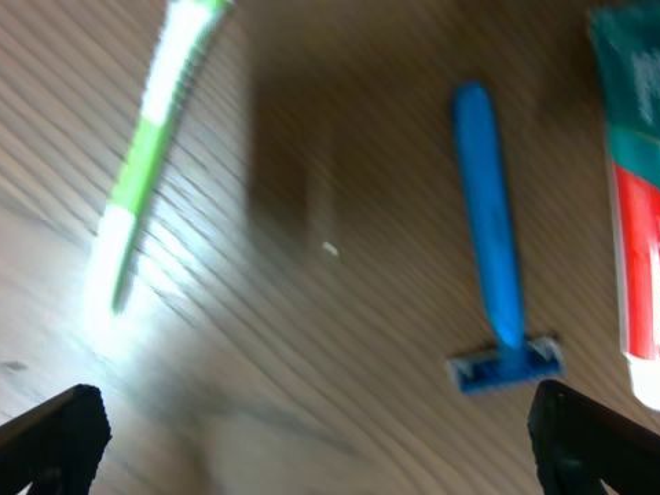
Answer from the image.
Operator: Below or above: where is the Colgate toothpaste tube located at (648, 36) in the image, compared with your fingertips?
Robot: above
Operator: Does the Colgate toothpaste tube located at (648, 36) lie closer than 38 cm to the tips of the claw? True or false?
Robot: true
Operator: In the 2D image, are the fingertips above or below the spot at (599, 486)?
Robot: above
